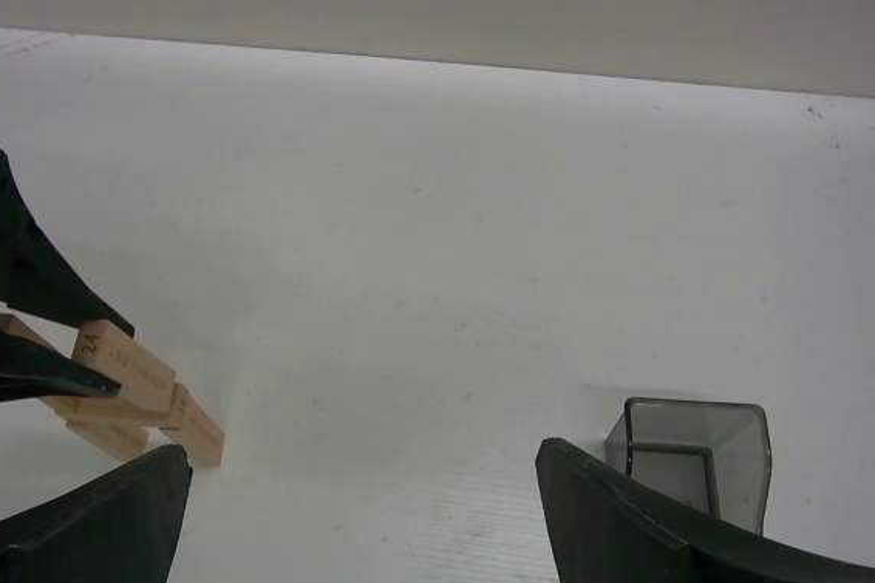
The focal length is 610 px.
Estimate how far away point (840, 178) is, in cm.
49.6
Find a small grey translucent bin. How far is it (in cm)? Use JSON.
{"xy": [701, 455], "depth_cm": 40.8}
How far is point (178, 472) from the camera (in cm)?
14.2
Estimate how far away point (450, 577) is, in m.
0.388
